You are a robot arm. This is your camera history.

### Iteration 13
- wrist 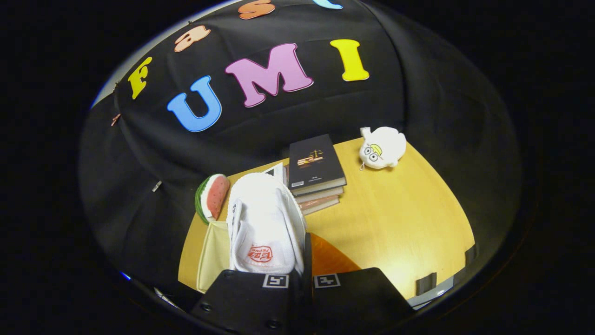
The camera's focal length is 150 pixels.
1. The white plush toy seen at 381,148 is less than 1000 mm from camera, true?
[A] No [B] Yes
[B]
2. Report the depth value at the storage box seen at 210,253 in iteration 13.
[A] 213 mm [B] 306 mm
[B]

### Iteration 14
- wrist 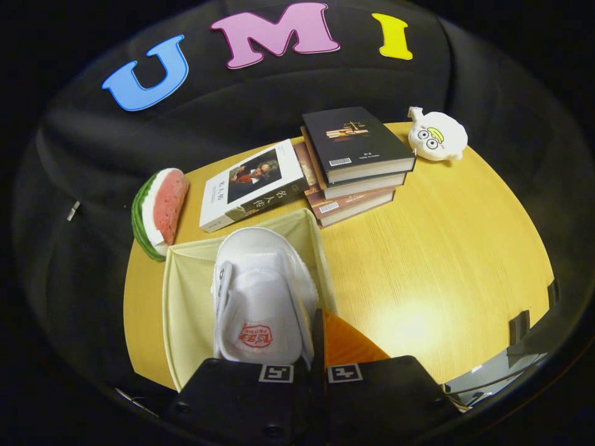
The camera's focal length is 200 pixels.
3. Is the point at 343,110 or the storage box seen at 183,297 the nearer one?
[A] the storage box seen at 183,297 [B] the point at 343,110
[A]
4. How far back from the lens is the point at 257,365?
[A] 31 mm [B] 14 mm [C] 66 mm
[C]
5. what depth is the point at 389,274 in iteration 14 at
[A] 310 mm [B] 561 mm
[A]
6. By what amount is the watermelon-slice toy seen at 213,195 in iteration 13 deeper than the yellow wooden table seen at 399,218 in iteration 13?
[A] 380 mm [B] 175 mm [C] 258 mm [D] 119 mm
[C]

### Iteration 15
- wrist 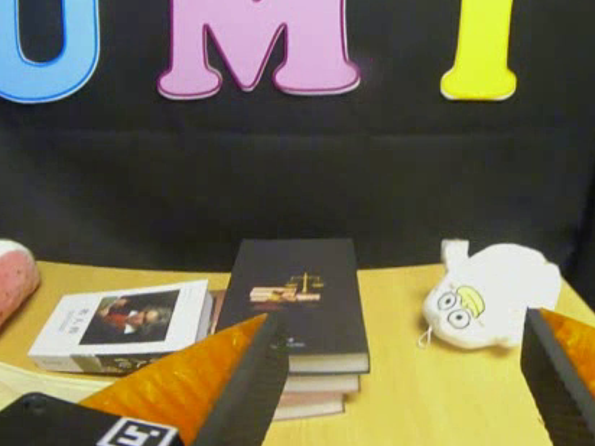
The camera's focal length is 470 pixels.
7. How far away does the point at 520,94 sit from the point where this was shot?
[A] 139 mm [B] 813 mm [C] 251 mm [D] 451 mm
[B]
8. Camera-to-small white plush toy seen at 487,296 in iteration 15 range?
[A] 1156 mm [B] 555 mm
[B]
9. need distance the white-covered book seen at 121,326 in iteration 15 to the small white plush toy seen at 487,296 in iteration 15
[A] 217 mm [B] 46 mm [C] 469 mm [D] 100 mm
[C]
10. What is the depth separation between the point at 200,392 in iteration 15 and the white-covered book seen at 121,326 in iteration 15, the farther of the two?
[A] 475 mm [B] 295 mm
[A]
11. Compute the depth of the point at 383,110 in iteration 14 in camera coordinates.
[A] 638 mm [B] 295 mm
[A]
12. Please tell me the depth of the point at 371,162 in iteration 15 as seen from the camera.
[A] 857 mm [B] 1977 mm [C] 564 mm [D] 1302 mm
[A]
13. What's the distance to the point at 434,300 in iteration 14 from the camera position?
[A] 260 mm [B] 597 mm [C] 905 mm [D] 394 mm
[A]
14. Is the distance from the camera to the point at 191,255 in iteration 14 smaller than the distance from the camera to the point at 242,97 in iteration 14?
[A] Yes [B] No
[A]
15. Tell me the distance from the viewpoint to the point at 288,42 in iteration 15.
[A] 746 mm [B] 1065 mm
[A]
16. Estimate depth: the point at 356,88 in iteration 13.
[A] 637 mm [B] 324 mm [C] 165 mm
[A]
